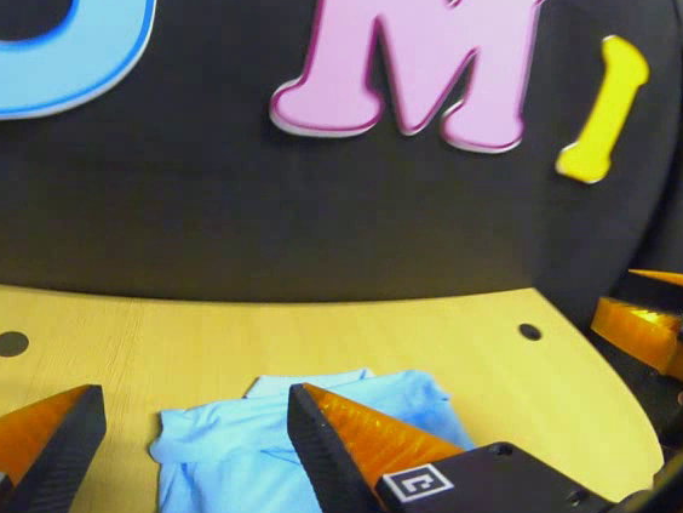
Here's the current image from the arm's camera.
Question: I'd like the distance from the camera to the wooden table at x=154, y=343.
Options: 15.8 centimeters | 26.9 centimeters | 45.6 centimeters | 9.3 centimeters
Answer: 45.6 centimeters

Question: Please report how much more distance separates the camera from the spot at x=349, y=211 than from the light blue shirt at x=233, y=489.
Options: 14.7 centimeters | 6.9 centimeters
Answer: 14.7 centimeters

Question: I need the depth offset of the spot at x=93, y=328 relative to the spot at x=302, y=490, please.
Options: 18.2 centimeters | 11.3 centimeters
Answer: 11.3 centimeters

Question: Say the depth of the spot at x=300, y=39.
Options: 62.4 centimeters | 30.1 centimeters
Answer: 30.1 centimeters

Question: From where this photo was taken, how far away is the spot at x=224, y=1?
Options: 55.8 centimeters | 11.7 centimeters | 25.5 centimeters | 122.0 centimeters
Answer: 25.5 centimeters

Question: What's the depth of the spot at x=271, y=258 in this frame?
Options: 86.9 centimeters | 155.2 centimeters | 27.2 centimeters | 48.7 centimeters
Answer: 48.7 centimeters

